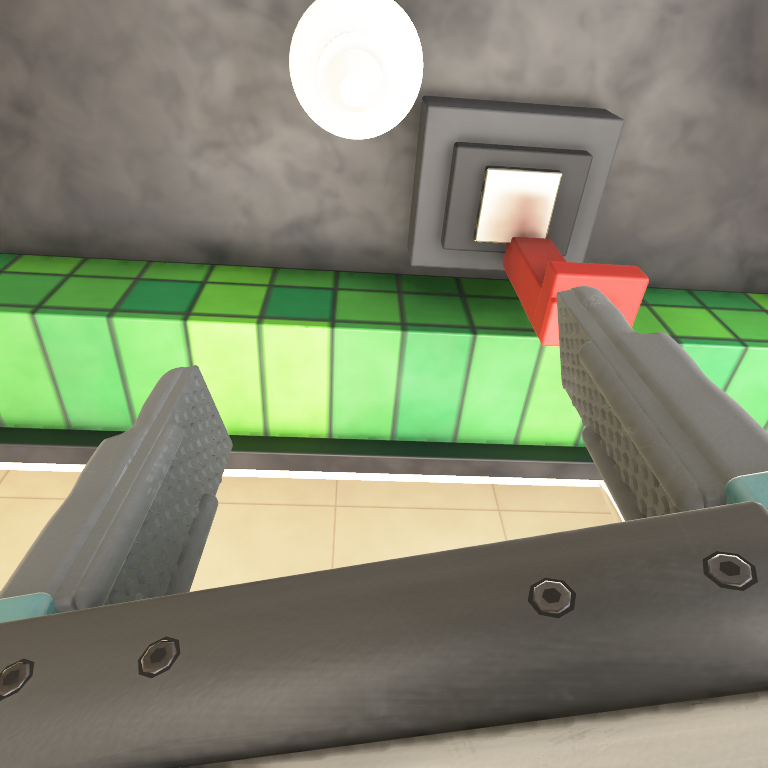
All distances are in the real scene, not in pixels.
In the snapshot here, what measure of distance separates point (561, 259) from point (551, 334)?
7.1cm

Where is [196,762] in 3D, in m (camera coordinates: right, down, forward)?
(-0.018, 0.036, 0.054)

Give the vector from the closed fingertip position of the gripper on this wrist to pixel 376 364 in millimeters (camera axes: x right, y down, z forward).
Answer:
(-5, -11, 255)

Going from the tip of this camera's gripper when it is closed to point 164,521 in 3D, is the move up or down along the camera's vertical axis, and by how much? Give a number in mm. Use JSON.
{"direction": "down", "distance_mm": 31}

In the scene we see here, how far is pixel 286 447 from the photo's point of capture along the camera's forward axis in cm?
43.5

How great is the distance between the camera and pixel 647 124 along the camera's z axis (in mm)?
403

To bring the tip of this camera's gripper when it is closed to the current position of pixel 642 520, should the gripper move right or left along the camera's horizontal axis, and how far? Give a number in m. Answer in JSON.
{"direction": "right", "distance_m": 0.030}

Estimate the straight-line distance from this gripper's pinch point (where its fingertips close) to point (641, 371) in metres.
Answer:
0.07

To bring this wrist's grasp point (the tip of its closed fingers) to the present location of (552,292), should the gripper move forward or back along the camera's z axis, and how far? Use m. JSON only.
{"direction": "forward", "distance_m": 0.152}

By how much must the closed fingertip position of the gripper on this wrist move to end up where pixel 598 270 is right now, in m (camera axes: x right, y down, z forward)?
(0.117, -0.059, 0.153)

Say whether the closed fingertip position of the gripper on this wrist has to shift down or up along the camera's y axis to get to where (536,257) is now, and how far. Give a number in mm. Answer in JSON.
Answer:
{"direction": "up", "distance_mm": 77}

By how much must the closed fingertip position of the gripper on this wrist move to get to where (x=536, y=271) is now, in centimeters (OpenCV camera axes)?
(9.2, -6.5, 18.6)

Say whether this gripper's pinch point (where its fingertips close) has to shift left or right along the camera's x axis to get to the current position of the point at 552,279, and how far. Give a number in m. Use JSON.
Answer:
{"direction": "right", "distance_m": 0.091}

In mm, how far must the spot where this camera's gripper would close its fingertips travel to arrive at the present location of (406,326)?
248

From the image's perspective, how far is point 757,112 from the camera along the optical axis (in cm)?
40.0

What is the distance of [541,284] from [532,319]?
0.071 feet

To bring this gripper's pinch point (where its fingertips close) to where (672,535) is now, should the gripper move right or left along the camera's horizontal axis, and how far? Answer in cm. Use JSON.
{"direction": "right", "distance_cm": 3.2}

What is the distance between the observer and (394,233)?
0.45 m

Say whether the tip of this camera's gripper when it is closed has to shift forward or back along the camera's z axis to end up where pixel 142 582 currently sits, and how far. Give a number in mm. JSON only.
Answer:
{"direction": "back", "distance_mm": 48}

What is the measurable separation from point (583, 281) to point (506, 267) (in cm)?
10.0
